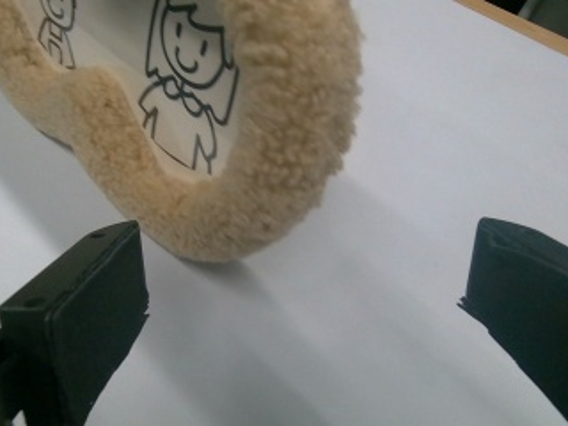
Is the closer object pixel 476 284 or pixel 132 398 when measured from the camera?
pixel 476 284

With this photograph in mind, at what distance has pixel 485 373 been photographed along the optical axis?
0.16 metres

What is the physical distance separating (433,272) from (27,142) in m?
0.21

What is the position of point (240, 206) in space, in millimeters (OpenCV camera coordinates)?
(-13, -2, 114)

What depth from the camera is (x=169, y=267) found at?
0.522 ft

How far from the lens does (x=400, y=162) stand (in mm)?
225

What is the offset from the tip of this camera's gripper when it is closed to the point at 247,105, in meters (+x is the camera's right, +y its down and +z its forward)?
(-0.015, -0.035, -0.011)

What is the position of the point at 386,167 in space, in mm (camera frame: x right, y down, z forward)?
(58, -26, 220)

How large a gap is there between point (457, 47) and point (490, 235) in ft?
0.98

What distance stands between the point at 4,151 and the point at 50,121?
32 millimetres

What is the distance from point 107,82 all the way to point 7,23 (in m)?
0.07

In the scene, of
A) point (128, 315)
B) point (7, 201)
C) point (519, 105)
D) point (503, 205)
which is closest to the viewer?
point (128, 315)

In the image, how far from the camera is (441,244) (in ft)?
0.63

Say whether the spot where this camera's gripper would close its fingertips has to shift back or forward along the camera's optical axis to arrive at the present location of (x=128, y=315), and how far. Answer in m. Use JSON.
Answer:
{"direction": "back", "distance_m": 0.031}

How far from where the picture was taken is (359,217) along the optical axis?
0.637 ft

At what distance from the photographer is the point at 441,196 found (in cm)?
21.4

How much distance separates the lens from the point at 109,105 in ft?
0.52

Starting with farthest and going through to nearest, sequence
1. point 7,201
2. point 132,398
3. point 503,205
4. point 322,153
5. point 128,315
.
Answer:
point 503,205 > point 7,201 > point 132,398 > point 322,153 > point 128,315

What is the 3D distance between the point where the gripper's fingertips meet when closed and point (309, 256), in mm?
64

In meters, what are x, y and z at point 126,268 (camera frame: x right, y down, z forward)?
(-0.033, 0.012, 0.081)

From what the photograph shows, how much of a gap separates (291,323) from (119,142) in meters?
0.10

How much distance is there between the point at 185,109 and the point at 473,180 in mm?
170

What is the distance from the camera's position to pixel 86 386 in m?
0.07

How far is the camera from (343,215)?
0.19m

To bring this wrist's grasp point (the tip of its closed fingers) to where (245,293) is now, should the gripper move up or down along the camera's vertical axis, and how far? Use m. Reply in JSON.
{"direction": "down", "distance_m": 0.027}

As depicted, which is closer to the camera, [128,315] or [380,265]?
[128,315]

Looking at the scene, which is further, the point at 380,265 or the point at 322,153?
the point at 380,265
